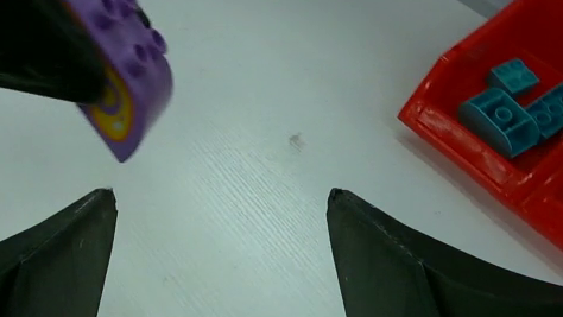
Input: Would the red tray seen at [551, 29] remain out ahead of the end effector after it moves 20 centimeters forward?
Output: yep
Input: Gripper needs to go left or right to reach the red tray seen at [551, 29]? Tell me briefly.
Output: Easy: right.
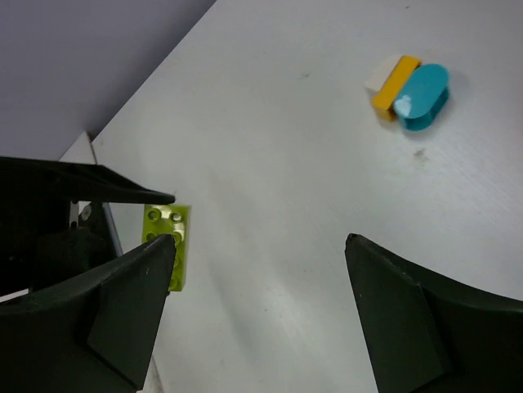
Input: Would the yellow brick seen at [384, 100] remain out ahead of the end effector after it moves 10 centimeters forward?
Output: yep
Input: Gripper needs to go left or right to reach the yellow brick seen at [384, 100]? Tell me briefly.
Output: Easy: right.
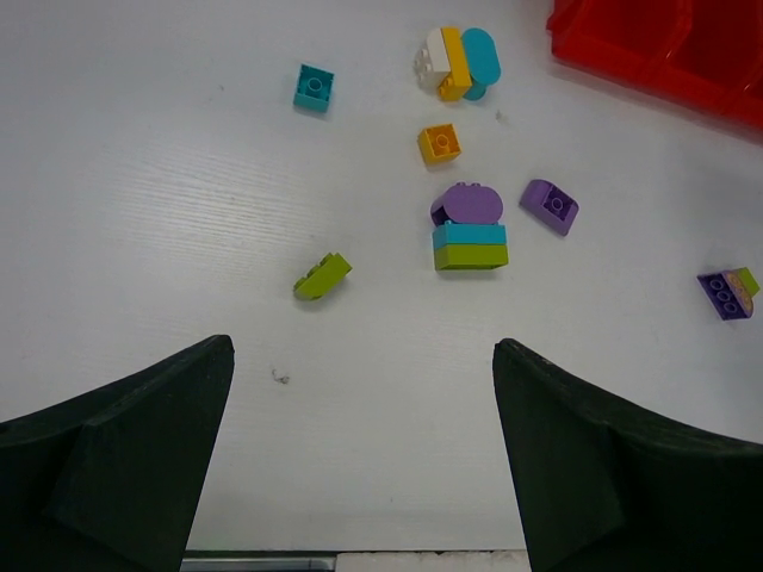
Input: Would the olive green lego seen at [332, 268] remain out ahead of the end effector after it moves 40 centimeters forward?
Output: nope
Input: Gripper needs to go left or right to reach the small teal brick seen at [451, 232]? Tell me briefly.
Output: Easy: right.
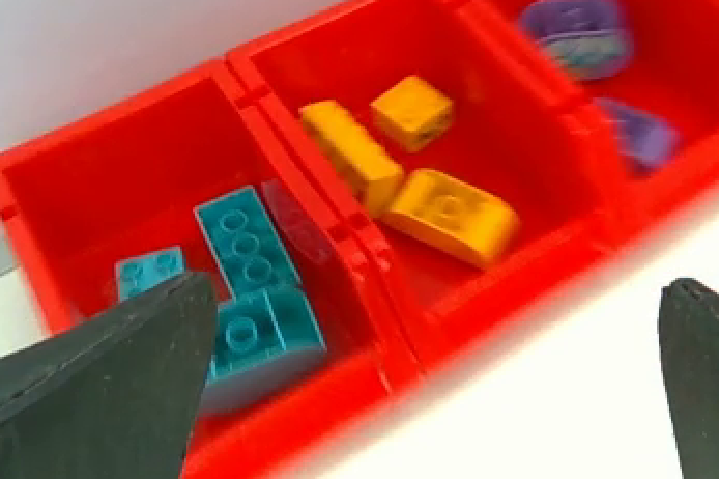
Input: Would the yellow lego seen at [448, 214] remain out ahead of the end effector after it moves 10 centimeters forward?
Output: yep
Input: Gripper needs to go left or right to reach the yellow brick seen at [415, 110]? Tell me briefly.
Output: Easy: left.
